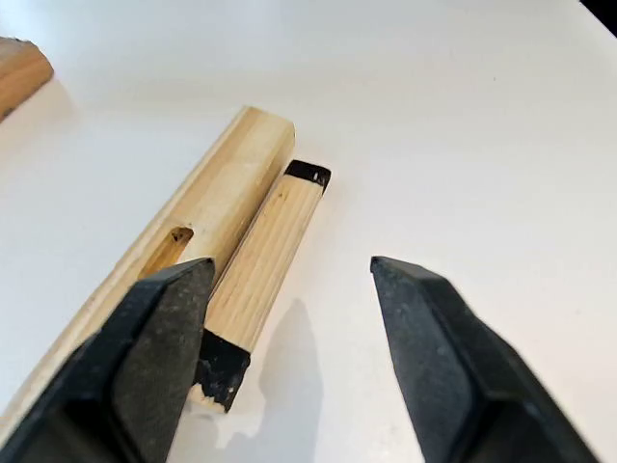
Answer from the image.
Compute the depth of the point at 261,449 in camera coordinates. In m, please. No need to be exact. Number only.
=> 0.11
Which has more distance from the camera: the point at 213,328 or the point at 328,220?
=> point at 328,220
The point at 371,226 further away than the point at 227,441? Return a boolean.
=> true
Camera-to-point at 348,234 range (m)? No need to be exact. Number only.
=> 0.16
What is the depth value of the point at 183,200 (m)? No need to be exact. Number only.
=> 0.14
